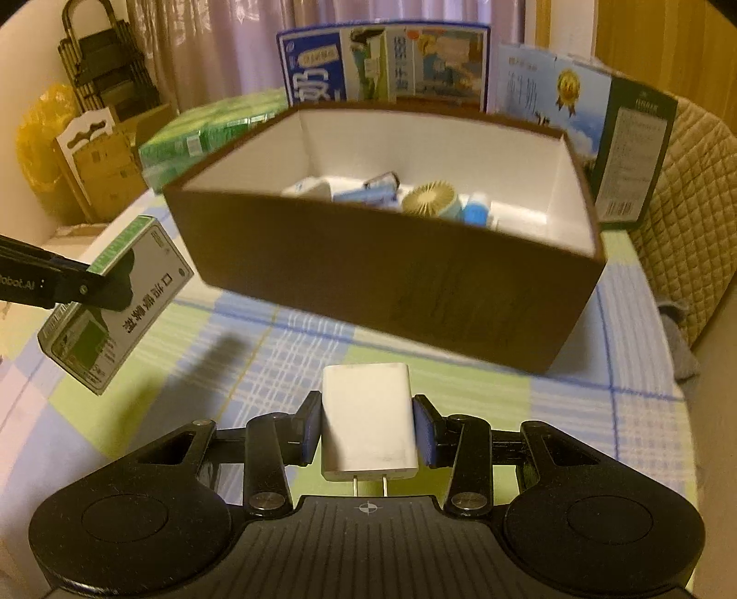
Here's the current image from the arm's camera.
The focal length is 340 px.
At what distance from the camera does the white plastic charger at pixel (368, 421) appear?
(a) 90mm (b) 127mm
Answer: b
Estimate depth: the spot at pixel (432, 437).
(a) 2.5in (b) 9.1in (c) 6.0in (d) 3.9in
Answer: d
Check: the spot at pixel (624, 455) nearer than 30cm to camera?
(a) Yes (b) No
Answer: a
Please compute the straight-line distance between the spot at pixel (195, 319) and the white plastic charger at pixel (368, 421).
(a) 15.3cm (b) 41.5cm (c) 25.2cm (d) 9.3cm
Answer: c
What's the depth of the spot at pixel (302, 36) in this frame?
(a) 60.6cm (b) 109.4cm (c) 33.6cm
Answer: c
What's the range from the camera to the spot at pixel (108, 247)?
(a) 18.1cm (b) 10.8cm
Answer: a
